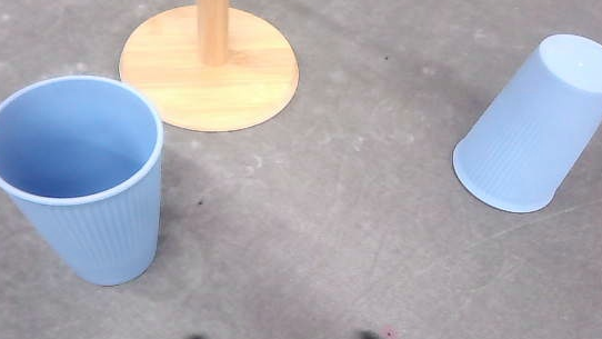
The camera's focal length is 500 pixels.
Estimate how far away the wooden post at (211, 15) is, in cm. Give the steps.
Physical size ~ 2.3 cm
Edge pixels: (198, 15), (228, 15)
Apparent size = 228 - 198 = 30 px
Depth = focal length * physical size / apparent size = 500 * 2.3 / 30 = 38.3 cm
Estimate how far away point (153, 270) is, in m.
0.326
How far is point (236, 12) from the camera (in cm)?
46.3
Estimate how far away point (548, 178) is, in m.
0.361
